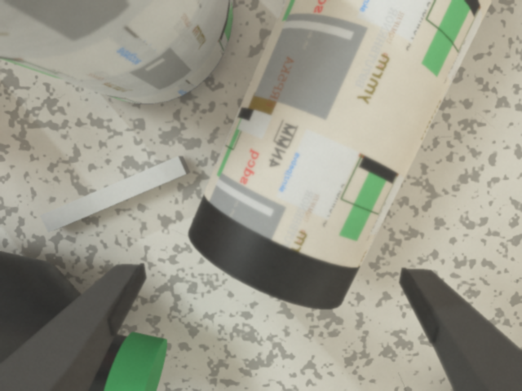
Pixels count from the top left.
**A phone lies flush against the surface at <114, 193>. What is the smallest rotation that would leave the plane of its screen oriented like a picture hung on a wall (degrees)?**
90

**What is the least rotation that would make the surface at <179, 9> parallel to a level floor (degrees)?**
90

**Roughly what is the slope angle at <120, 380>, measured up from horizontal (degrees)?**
30

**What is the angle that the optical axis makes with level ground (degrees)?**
83

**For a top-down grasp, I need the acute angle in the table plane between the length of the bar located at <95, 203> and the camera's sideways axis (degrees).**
23

